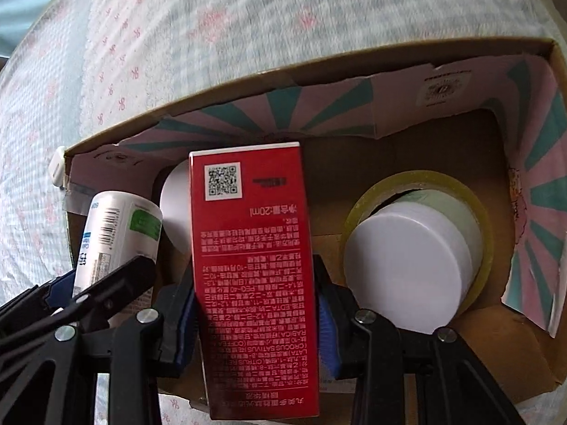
Tell me which way the tape roll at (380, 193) should move sideways to be centred in the frame. Answer in JSON.
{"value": "left"}
Robot gripper fingers open to 2 centimeters: is the red carton at (252, 255) too wide to fit between them? Answer in JSON.
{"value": true}
If the red carton at (252, 255) were picked up and set down at the tape roll, which way would it have moved across the image: left or right? Answer in JSON.
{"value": "right"}
Looking at the tape roll, would the red carton at (252, 255) have to come closer to the camera or go farther from it to end up there? Answer in JSON.
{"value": "farther"}
